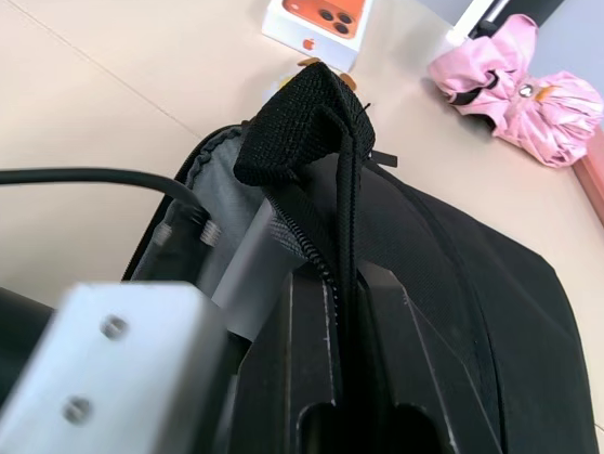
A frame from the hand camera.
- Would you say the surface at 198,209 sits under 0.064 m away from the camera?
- no
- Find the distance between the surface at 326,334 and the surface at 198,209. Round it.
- 0.10 m
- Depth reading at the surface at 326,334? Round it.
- 0.07 m
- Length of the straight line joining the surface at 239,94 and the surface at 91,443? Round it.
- 0.29 m
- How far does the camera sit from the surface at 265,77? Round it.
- 0.35 m
